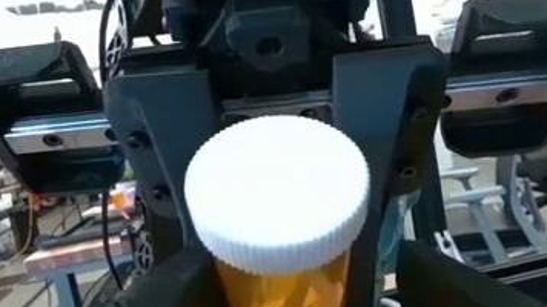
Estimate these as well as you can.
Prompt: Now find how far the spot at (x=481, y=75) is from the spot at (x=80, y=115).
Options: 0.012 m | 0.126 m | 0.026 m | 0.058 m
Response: 0.126 m

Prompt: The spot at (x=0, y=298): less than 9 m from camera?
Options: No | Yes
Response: Yes

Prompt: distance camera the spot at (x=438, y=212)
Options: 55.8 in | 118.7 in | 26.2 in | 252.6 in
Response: 26.2 in

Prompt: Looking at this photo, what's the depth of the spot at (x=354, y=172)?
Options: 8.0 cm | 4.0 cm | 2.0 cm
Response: 8.0 cm

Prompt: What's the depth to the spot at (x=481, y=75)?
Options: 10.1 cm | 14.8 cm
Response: 14.8 cm

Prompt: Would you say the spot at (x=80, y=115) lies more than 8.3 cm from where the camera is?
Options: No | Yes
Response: Yes

